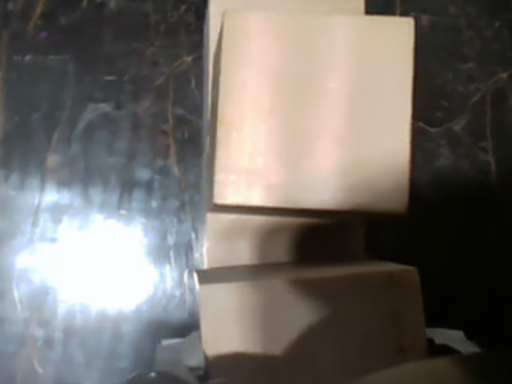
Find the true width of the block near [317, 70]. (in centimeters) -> ~5.8 cm.
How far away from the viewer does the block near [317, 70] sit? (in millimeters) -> ~219 mm.
